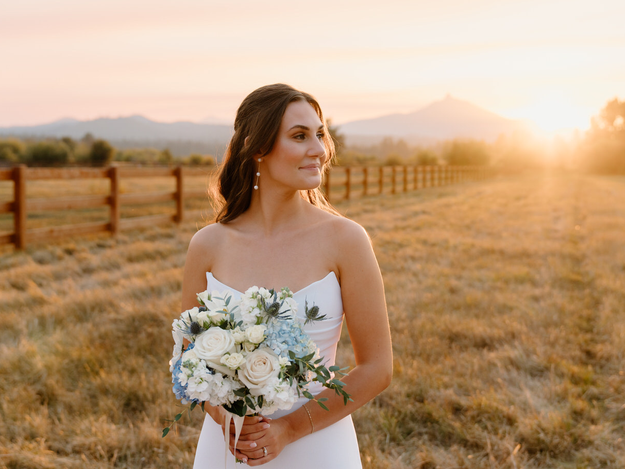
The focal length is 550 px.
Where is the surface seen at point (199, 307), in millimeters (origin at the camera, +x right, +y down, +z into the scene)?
(-332, 216, 1635)

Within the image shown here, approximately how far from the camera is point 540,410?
3707 millimetres

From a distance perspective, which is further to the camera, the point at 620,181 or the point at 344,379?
the point at 620,181

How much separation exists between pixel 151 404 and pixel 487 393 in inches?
93.2

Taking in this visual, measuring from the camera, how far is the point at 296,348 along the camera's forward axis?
4.93ft

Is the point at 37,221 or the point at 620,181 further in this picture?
the point at 620,181

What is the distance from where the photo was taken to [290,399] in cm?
148

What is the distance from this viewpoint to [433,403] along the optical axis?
3.85m

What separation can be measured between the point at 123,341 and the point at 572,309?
4558 mm

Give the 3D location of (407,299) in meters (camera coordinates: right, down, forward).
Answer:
(1.07, 0.72, 6.14)

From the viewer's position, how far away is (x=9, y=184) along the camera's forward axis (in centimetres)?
2182

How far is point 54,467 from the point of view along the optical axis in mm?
3161

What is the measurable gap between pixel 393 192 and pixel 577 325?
1906 cm

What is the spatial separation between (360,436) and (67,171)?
802cm

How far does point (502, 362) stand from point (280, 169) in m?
3.25

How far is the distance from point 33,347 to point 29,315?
1.05 m

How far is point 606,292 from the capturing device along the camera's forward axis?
655cm

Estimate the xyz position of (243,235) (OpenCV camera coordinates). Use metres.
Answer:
(-0.27, 0.00, 2.14)

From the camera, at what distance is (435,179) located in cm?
3462

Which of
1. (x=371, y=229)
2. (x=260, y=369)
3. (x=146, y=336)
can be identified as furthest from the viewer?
(x=371, y=229)

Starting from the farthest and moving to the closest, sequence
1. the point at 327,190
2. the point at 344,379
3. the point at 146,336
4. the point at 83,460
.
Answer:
the point at 327,190 > the point at 146,336 > the point at 83,460 > the point at 344,379

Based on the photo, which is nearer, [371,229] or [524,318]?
[524,318]

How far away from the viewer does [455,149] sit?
244ft
